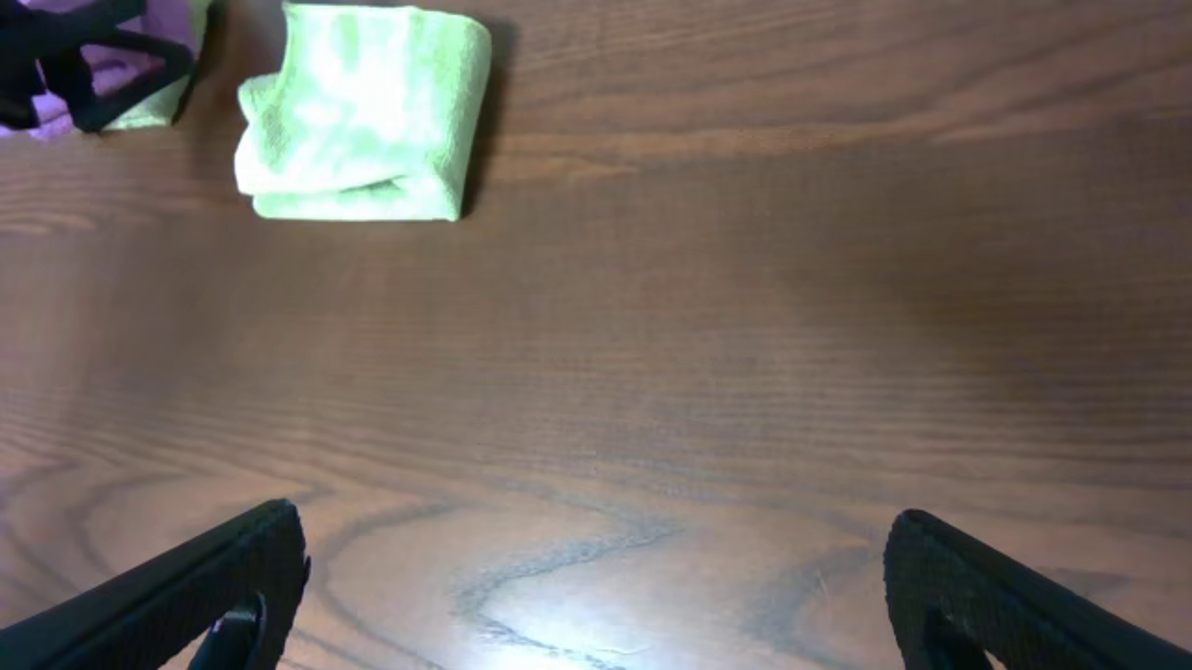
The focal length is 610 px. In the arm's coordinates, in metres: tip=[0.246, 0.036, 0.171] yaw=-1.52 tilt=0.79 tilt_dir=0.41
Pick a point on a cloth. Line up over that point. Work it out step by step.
Cloth: pixel (354, 149)
Spot straight below the gripper: (737, 533)
Gap right in the picture ≈ -0.190 m
Gap up in the picture ≈ 0.203 m
Picture right, in the arm's axes = (cos(yaw), sin(yaw)) = (cos(-1.52), sin(-1.52)) = (0.051, -0.999)
Picture up, in the arm's axes = (-sin(yaw), cos(yaw)) = (0.999, 0.051)
Move = gap right * picture right + gap up * picture up = -0.190 * (0.051, -0.999) + 0.203 * (0.999, 0.051) = (0.193, 0.200) m
Goal = tip + move = (0.246, 0.036) + (0.193, 0.200) = (0.439, 0.236) m
Distance to move = sqrt(0.193^2 + 0.200^2) = 0.278 m
Lined up before the move (within 0.02 m)? 0.278 >= 0.02, so no
